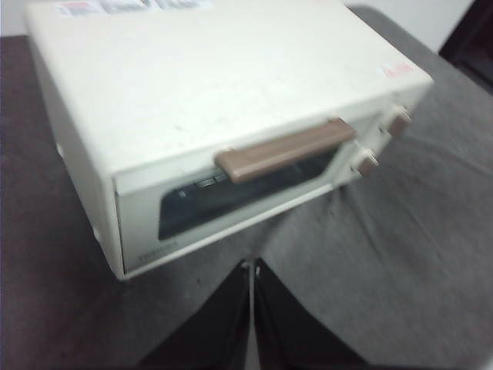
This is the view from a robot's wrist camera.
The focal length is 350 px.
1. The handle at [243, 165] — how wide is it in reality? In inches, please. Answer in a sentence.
The span of the handle at [243, 165] from edge to edge is 0.9 inches.
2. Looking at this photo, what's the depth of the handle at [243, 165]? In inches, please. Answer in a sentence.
The distance between the lens and the handle at [243, 165] is 10.4 inches.
